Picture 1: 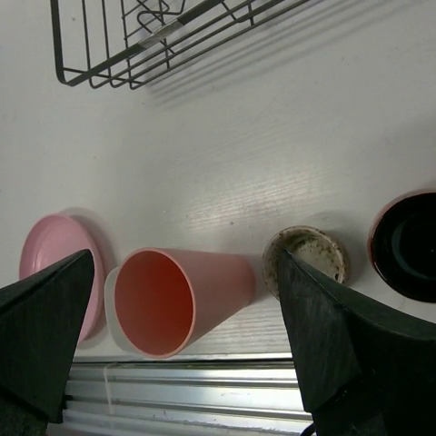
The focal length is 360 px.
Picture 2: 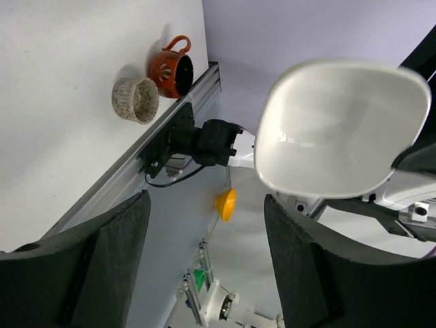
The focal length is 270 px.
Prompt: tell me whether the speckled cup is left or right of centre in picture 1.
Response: right

